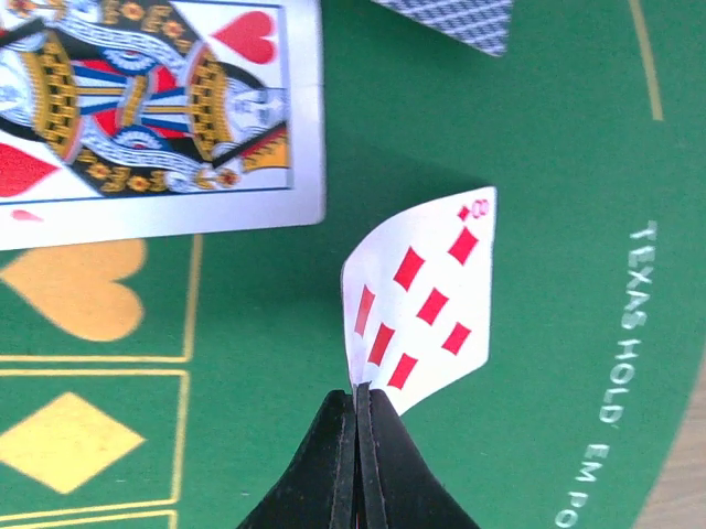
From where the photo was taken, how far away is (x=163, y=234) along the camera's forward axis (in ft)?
0.343

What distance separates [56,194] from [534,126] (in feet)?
0.427

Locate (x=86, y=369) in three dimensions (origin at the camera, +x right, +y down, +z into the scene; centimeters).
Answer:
(-6.8, 2.6, 10.8)

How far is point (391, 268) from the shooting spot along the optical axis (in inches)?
4.64

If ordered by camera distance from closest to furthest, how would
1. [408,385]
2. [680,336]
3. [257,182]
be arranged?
1. [257,182]
2. [408,385]
3. [680,336]

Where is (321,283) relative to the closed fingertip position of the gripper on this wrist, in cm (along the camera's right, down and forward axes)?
(-1.0, -2.8, 2.7)

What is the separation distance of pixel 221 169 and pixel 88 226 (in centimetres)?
3.3

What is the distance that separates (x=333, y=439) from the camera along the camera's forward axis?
7.0cm

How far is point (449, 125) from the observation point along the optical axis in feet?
0.405

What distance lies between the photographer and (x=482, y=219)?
0.133 m

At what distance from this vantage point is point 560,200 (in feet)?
0.471

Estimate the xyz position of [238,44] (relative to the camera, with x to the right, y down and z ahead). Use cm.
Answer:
(-2.7, -5.1, 9.9)

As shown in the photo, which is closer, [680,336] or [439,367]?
[439,367]

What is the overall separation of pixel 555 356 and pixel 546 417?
0.087 ft

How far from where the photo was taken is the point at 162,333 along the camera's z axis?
0.112m

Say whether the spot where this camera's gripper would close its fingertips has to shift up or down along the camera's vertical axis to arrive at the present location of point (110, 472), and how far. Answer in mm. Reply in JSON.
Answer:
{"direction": "down", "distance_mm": 24}

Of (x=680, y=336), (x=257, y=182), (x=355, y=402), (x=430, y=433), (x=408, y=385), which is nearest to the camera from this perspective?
(x=355, y=402)

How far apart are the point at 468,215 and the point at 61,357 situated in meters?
0.116

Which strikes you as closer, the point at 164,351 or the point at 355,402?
the point at 355,402

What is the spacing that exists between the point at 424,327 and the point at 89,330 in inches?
3.51

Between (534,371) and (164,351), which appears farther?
(534,371)

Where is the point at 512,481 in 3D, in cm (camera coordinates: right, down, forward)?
(6.4, 8.7, 17.3)

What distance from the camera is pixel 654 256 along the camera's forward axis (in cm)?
16.5

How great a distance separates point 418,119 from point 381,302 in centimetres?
5.2

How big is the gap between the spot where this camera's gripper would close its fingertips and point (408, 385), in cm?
3.8

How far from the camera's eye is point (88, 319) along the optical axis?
0.105 m

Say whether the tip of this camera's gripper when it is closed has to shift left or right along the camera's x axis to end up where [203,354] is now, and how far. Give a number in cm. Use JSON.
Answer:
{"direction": "left", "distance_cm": 4.2}
